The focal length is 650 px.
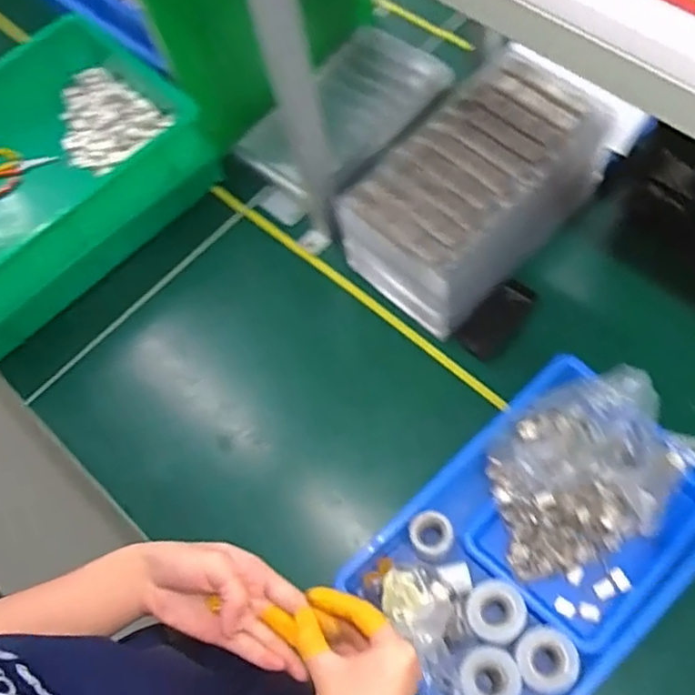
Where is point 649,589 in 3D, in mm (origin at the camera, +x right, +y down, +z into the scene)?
(302, 243, 627)

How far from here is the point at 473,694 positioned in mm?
585

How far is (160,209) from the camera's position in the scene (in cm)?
92.3

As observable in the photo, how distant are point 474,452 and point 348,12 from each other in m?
0.797

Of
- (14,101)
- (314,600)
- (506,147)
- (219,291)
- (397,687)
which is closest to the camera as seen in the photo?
(397,687)

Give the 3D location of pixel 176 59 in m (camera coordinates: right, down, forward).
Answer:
(-0.221, -0.370, 0.876)

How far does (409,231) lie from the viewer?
0.713m

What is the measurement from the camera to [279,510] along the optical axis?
0.806 meters

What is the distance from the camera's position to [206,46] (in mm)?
843

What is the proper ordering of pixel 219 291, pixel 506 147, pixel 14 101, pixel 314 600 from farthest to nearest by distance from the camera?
pixel 14 101, pixel 219 291, pixel 506 147, pixel 314 600

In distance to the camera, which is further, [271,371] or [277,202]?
[277,202]

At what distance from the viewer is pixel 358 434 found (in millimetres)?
810

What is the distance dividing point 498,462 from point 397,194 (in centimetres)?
32.1

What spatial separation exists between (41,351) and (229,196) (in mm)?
348

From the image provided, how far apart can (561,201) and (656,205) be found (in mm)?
115

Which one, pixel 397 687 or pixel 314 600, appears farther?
pixel 314 600

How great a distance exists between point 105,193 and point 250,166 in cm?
22.7

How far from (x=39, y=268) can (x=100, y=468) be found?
0.259 m

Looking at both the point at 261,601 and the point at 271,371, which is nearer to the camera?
the point at 261,601

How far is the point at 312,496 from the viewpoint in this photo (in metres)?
0.807

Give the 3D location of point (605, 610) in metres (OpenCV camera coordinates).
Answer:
(0.261, 0.267, 0.636)

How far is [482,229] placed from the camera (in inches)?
28.65

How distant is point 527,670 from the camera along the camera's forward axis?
596 mm
